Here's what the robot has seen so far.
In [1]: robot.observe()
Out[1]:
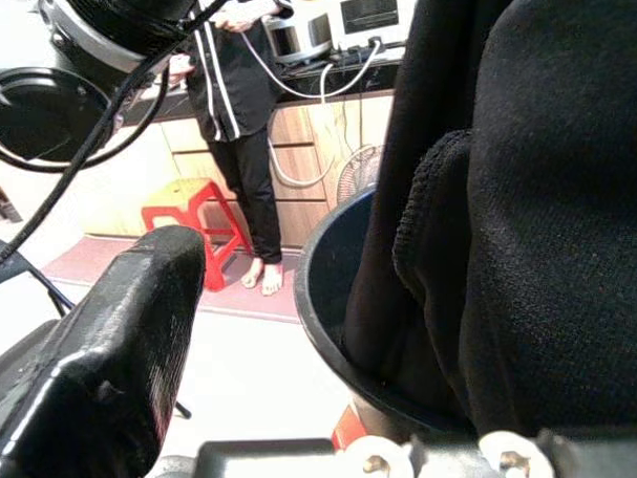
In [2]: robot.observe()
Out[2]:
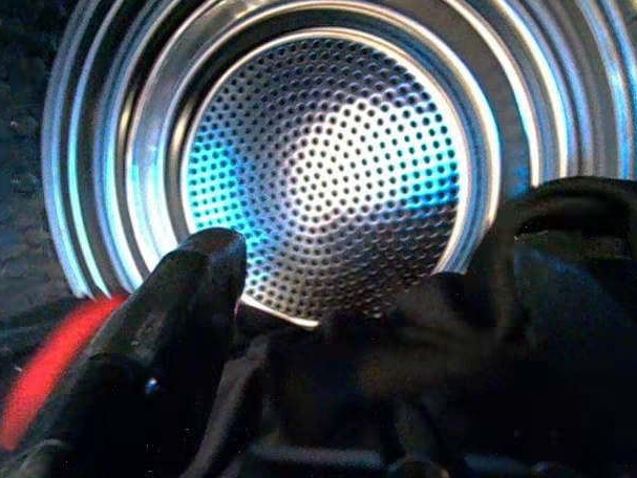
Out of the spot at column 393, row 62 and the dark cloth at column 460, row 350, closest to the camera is the dark cloth at column 460, row 350.
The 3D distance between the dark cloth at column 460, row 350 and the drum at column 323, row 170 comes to 0.361 m.
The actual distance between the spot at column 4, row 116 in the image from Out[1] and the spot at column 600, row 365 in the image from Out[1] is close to 0.291 m.
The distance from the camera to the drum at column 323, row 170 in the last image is 0.465 m.
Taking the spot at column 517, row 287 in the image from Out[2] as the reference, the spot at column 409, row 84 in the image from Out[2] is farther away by 0.316 m.
